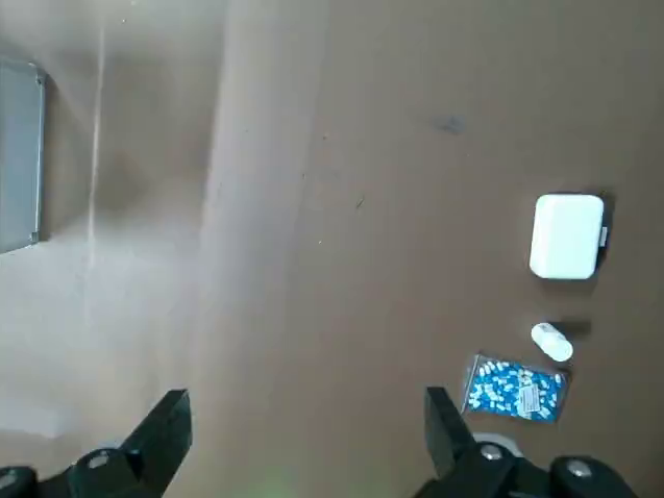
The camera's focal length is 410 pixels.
Taking depth into account, what's the distance between point (70, 130) and point (649, 447)?
approximately 37.6 inches

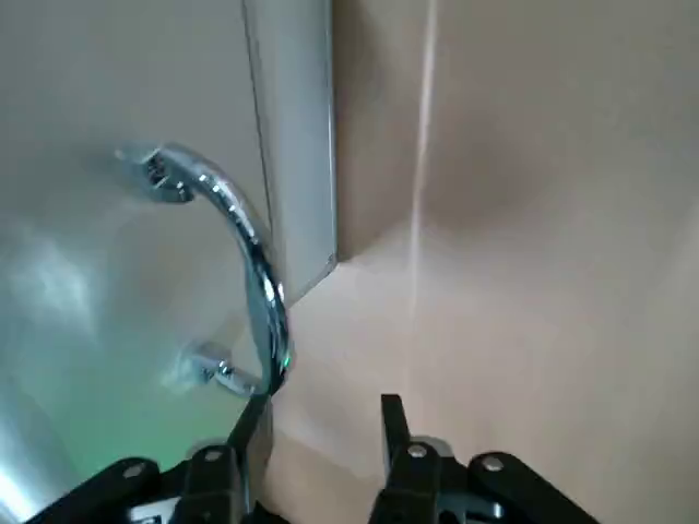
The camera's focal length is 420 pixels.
Taking depth into account, what's the distance between point (666, 484) and point (370, 236)?
approximately 11.7 inches

